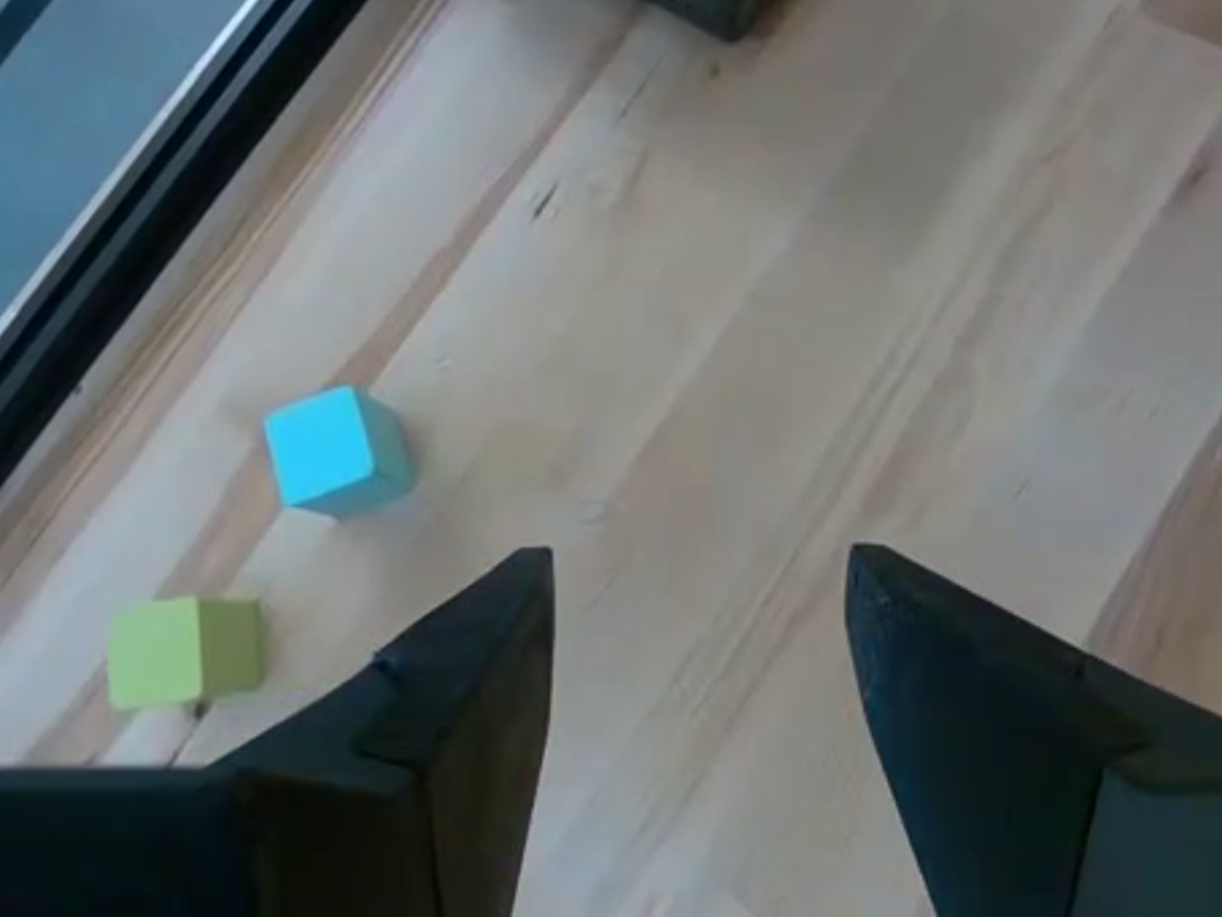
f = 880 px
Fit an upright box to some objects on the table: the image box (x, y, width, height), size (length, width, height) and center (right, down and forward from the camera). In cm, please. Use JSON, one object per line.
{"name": "green cube", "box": [108, 599, 156, 110], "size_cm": [3.4, 2.9, 2.8], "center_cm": [-12.7, 5.9, 27.0]}
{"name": "blue cube", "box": [264, 386, 149, 132], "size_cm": [3.6, 3.5, 2.9], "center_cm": [-8.0, 0.1, 27.2]}

